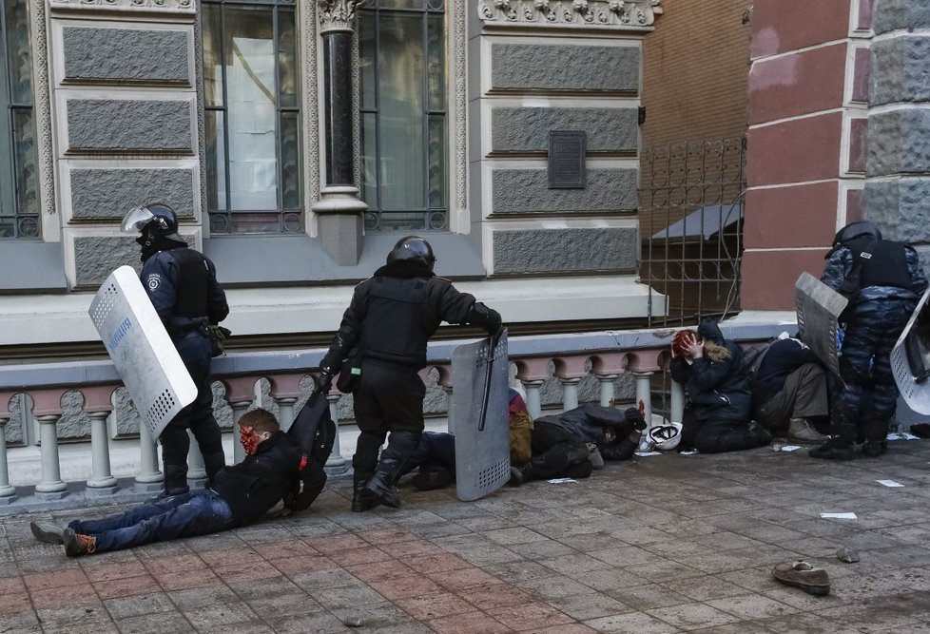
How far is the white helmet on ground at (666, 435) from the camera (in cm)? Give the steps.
Opposite edges: (646, 436), (681, 436)
Physical size across the line of sight: about 28.6 cm
Size in pixels = 681 - 646 = 35 px
Focal length: about 1090 px
Distance = focal length * physical size / size in pixels = 1090 * 28.6 / 35 = 890.7 cm
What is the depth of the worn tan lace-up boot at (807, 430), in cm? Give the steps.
Opposite edges: (788, 430), (827, 436)
Physical size across the line of sight: about 32.9 cm
Size in pixels = sqrt((827 - 788)^2 + (436 - 430)^2) = 39 px
Distance = focal length * physical size / size in pixels = 1090 * 32.9 / 39 = 919.5 cm
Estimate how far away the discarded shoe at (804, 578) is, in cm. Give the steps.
Opposite edges: (772, 568), (830, 588)
Physical size across the line of sight: about 29.4 cm
Size in pixels = sqrt((830 - 772)^2 + (588 - 568)^2) = 61 px
Distance = focal length * physical size / size in pixels = 1090 * 29.4 / 61 = 525.3 cm
